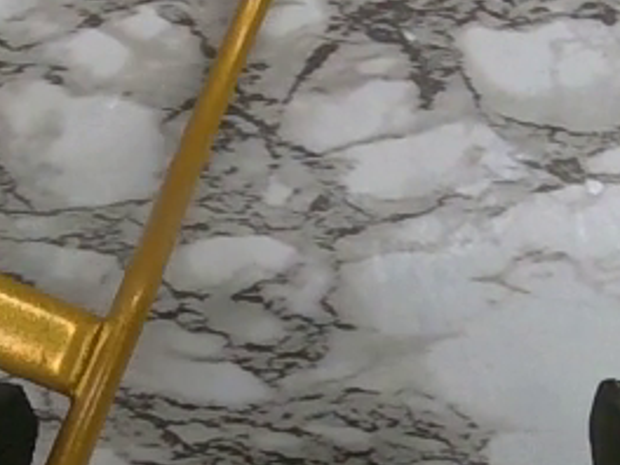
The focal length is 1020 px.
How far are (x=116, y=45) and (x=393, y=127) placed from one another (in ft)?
0.180

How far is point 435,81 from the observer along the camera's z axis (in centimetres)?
20.1

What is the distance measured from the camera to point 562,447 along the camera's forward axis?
0.197 meters

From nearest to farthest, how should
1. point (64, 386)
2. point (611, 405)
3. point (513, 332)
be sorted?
point (611, 405) < point (64, 386) < point (513, 332)

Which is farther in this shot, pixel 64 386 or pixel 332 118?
pixel 332 118

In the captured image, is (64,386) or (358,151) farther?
(358,151)

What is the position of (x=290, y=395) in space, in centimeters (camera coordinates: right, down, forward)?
(-0.4, 3.1, 19.2)

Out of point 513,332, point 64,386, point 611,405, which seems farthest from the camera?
point 513,332

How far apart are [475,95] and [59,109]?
0.262ft

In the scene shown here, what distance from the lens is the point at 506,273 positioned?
0.199m

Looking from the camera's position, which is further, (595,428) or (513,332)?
(513,332)

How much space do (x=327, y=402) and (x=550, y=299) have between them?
49mm

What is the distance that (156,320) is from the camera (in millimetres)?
191

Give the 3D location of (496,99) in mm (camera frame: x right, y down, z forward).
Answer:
(37, -26, 202)

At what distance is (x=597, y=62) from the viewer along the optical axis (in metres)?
0.205

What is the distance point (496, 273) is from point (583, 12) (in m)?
0.056

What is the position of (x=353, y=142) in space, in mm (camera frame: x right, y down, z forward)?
(9, -17, 198)

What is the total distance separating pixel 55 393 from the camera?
0.179m

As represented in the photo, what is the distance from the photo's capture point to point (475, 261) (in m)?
0.198

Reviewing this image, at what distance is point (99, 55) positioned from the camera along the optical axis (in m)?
0.195

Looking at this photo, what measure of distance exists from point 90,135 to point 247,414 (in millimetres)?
60

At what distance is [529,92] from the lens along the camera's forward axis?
7.99 inches

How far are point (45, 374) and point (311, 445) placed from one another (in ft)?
0.166
